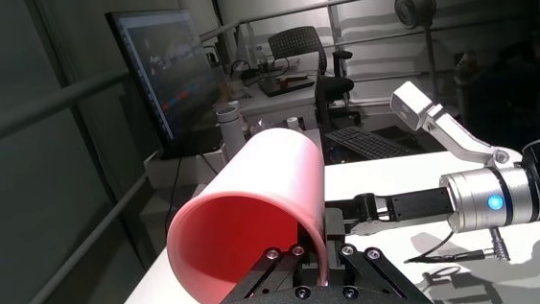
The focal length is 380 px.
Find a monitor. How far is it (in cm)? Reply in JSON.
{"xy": [159, 42], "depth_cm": 109.7}
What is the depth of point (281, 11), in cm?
308.6
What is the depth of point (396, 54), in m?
3.065
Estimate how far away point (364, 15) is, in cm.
300.3
